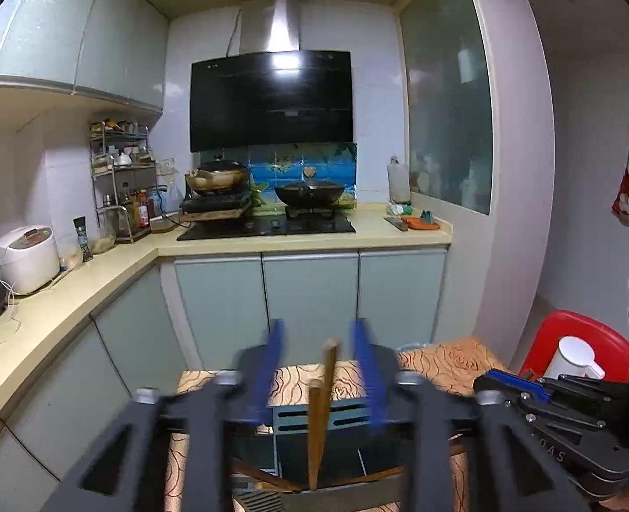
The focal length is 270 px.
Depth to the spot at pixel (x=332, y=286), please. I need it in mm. 1044 millimeters
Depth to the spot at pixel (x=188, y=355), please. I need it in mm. 1133 millimeters
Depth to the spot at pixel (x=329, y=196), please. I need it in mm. 1144 millimeters
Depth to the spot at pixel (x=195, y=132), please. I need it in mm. 1200 millimeters
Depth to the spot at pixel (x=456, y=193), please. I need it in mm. 956 millimeters
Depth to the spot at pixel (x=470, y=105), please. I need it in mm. 743 millimeters
